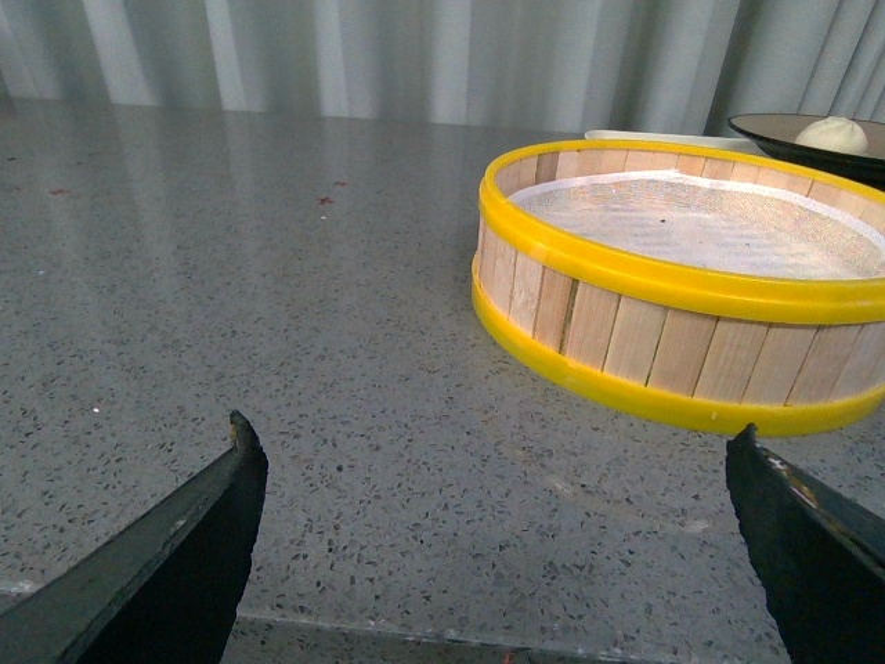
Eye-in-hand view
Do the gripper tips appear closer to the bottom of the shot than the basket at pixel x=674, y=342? Yep.
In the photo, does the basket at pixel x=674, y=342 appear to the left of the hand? Nope.
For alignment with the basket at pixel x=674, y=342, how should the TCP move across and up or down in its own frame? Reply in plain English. Shift 7.9 centimetres to the right and 3.5 centimetres down.
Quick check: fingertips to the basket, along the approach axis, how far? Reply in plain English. About 10.2 centimetres.
